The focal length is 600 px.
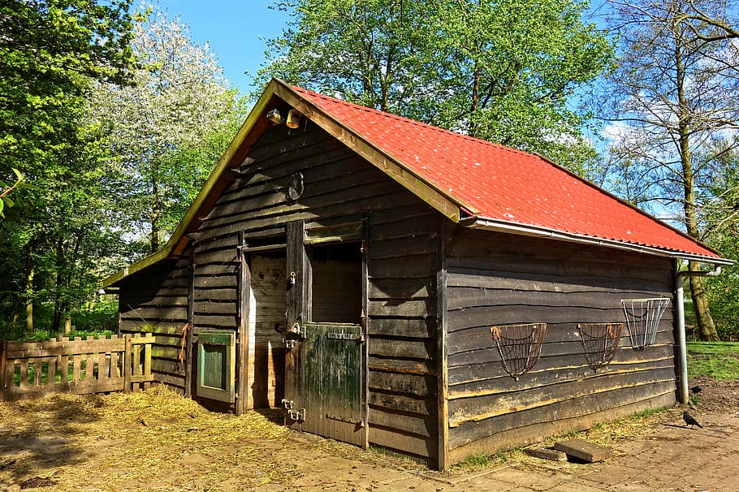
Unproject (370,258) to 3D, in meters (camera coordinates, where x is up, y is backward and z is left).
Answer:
(-0.15, -7.28, -0.01)

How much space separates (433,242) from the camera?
6551 millimetres

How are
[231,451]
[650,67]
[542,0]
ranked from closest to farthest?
[231,451]
[650,67]
[542,0]

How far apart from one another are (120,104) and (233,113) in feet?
21.9

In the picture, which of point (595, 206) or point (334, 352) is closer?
point (334, 352)

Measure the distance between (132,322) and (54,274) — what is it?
15.7 meters

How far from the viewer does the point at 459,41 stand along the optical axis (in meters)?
22.0

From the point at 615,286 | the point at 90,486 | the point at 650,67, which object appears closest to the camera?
the point at 90,486

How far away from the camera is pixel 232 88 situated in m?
30.8

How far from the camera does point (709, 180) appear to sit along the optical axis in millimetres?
20531

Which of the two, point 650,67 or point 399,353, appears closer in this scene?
point 399,353

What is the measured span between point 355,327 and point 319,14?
1968cm

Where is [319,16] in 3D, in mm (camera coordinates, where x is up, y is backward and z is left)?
(9191, -24047, 2001)

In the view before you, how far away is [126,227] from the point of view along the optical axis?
923 inches

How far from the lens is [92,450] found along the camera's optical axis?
738 cm

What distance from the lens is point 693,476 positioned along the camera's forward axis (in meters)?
6.17

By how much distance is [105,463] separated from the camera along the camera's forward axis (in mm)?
6758

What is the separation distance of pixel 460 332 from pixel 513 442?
160 cm

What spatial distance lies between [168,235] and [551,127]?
16290mm

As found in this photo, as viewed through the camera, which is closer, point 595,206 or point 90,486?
point 90,486

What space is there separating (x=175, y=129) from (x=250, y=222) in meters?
15.0

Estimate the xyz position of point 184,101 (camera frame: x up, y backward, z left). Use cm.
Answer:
(570, -2373, 731)

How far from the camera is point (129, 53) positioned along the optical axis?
14281 millimetres
